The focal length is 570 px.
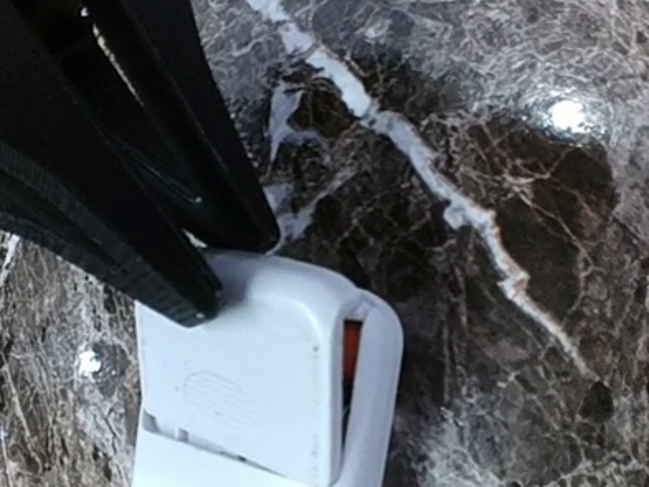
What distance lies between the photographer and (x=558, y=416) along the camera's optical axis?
86 mm

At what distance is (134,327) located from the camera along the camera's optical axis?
0.14 meters

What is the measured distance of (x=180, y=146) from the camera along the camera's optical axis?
8.8cm

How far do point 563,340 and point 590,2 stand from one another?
66mm

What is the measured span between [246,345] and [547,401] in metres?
0.05

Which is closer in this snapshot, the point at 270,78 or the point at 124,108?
the point at 124,108

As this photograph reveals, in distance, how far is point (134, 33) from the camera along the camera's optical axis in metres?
0.07

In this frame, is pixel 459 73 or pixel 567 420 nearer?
pixel 567 420

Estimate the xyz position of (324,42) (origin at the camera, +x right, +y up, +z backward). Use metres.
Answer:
(0.000, 0.048, -0.130)

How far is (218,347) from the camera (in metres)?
0.10

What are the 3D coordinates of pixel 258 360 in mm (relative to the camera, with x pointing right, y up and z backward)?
(-11, -19, -91)

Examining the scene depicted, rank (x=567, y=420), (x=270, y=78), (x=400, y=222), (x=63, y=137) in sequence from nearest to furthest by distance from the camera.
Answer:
(x=63, y=137) → (x=567, y=420) → (x=400, y=222) → (x=270, y=78)

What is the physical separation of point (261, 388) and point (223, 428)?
1.3 cm

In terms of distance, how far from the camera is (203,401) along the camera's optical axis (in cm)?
9.9

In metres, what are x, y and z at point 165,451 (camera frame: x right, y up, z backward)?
(-0.032, -0.041, -0.105)

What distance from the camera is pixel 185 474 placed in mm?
101

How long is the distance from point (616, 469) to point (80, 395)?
139 millimetres

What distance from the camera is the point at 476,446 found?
92 mm

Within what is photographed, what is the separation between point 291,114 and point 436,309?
5.8 cm

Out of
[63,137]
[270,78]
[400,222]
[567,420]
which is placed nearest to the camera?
[63,137]

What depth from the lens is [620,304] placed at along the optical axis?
0.09 metres

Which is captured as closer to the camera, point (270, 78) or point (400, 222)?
point (400, 222)

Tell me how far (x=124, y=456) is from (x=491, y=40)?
0.13 metres
